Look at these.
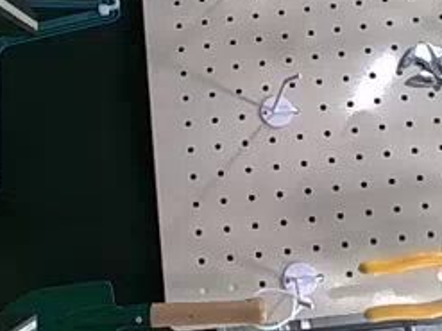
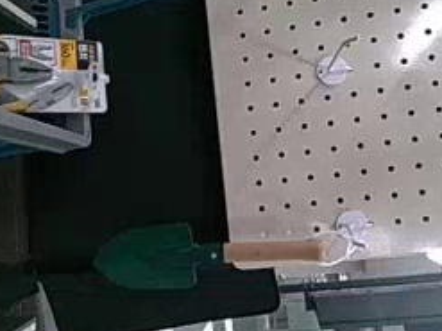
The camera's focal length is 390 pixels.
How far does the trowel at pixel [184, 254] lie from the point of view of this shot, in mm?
361 mm
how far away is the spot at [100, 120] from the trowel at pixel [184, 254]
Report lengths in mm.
227 mm
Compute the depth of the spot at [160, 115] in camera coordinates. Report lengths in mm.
484 mm
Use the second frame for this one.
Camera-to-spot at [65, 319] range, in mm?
469 mm
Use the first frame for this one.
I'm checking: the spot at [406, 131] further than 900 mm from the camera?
no
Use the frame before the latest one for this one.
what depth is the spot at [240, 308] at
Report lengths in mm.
290 mm
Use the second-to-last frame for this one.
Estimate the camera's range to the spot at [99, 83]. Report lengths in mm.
455 mm
